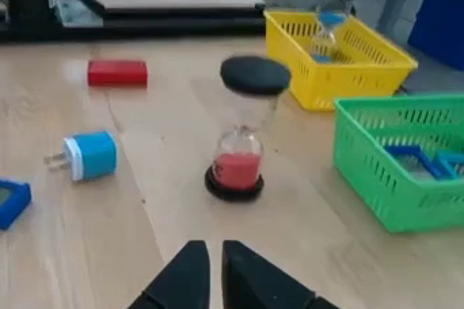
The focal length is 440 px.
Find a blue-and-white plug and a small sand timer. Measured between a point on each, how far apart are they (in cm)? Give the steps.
Blue-and-white plug: at (88, 157), depth ≈ 32.4 cm
Small sand timer: at (254, 76), depth ≈ 28.3 cm
Offset in the image plane ≈ 12.4 cm
Depth offset = 32.4 - 28.3 = 4.1 cm
Straight-line distance = sqrt(offset in the image plane^2 + depth offset^2) = sqrt(12.4^2 + 4.1^2) = 13.1 cm
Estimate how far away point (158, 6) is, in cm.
62.0
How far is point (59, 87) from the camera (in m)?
0.452
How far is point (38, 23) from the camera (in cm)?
52.6
